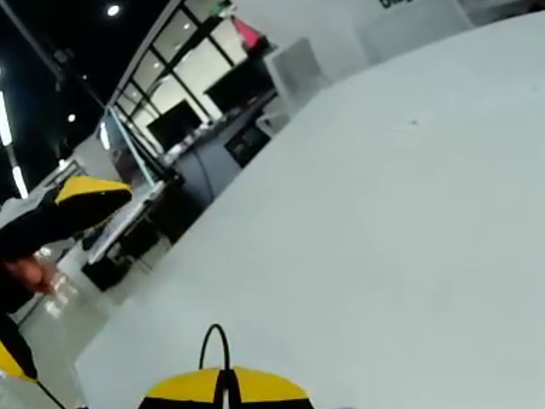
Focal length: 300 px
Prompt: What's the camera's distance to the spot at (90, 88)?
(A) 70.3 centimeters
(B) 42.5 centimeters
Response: A

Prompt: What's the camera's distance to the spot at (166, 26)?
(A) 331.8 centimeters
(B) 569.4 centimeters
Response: A

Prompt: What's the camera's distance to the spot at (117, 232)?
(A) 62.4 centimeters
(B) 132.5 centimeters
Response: A

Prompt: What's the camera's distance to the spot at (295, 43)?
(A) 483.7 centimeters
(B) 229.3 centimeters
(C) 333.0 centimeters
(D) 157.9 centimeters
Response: D

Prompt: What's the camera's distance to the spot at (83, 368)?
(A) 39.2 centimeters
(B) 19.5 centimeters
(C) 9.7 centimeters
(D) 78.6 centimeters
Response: A

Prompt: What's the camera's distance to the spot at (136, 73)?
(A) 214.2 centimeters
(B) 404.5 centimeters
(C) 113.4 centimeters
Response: B

